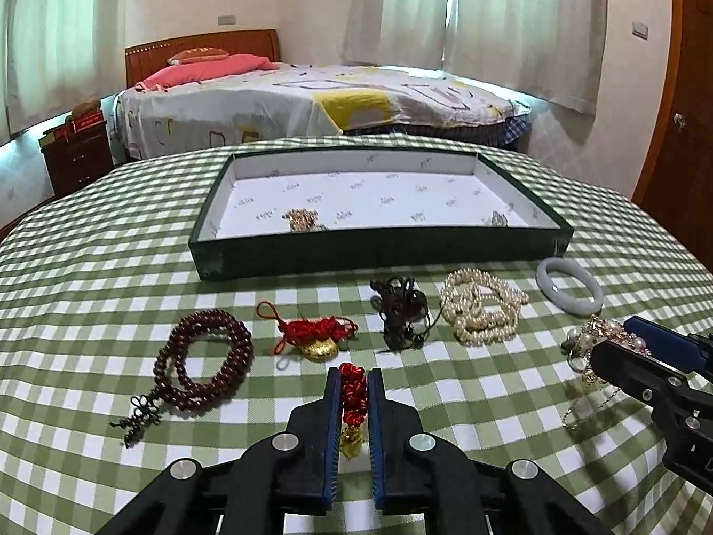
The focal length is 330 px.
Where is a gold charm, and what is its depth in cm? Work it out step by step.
Position in the image: (321, 352)
Edge pixels: (304, 355), (337, 346)
Apparent size = √((337 − 304)² + (355 − 346)²) = 34 px
Physical size ≈ 2.0 cm
Depth = focal length × physical size ÷ apparent size = 330 × 2.0 ÷ 34 = 19.4 cm
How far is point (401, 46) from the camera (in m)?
1.561
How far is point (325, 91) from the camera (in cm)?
61.8
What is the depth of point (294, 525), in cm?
11.4
